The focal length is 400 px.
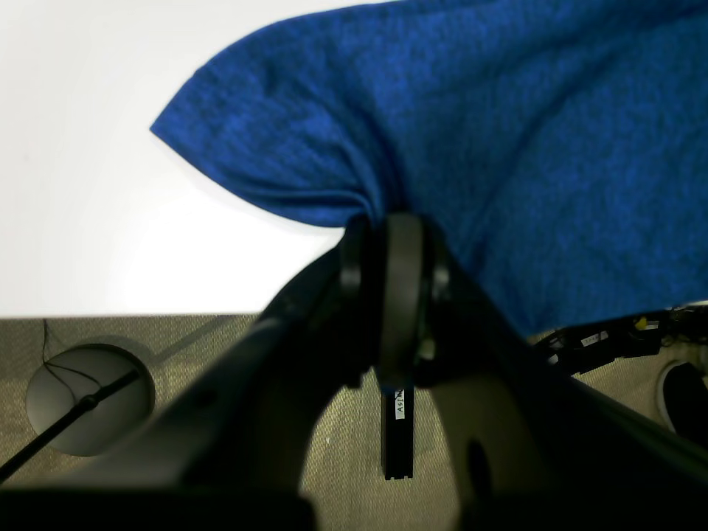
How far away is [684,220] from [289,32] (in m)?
0.138

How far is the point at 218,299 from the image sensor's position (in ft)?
0.400

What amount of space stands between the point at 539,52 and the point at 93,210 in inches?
5.46

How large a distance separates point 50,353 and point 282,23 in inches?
35.72

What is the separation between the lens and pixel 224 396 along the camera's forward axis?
0.062 m

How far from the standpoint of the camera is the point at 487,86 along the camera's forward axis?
0.121 m

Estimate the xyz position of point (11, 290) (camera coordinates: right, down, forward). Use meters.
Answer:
(-0.094, 0.007, 0.119)

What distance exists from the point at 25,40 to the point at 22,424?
957mm

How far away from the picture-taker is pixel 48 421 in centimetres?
77.2

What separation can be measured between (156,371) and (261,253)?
80.1 centimetres

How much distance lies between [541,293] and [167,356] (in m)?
0.818

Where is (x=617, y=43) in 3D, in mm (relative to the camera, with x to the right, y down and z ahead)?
(84, -71, 120)

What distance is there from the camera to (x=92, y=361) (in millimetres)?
774

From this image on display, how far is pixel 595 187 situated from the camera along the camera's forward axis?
0.410 ft

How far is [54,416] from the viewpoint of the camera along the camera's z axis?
77.1 centimetres

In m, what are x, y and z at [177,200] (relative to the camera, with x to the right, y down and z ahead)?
(-0.049, -0.018, 0.118)

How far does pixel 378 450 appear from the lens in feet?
2.820

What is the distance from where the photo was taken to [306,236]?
0.119m
